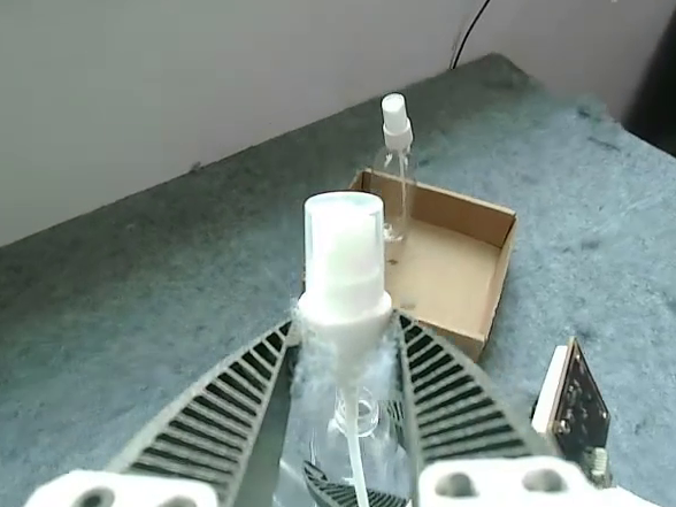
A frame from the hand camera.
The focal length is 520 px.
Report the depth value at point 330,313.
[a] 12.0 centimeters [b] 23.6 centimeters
a
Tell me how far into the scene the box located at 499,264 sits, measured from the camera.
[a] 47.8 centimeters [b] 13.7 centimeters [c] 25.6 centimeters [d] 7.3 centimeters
a
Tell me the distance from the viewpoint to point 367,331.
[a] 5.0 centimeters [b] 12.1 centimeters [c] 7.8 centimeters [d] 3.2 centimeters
b
